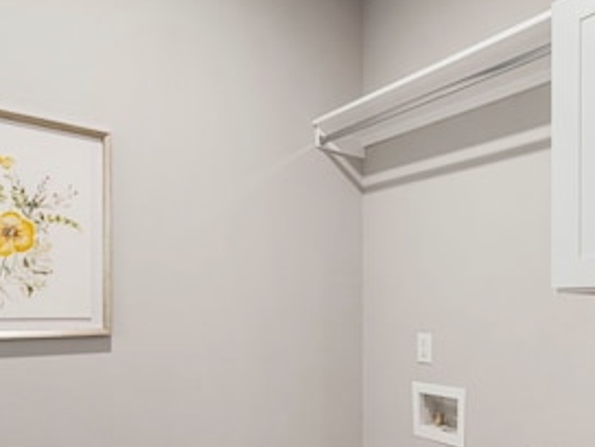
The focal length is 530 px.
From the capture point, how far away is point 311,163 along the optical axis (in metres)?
2.39

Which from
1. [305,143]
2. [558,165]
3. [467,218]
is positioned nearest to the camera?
[558,165]

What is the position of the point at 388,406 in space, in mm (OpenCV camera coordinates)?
(422, 820, 2280)

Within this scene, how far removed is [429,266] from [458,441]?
0.70 m

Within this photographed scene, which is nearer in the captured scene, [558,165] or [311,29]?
[558,165]

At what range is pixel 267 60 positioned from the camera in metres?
2.32

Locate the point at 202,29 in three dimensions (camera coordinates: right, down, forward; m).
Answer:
(-0.33, -0.72, 2.16)

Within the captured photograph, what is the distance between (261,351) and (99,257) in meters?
0.72

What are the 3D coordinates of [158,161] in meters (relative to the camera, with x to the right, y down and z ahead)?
(-0.46, -0.21, 2.01)

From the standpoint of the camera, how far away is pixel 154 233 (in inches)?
77.8

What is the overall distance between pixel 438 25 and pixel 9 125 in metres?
1.60

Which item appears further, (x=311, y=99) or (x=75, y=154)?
(x=311, y=99)

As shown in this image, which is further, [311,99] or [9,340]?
[311,99]

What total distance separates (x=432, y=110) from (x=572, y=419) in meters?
1.25

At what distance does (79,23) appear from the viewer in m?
1.90

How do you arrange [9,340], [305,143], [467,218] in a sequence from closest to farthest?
[9,340] < [467,218] < [305,143]

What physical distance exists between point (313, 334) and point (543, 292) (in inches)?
39.8

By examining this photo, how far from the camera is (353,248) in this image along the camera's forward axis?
8.13 feet

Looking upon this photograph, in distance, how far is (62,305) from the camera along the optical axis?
1.77 m

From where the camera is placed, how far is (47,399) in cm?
173

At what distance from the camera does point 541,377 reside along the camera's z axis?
1674mm

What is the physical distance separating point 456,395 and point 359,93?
148 centimetres

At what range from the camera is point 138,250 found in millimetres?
1936
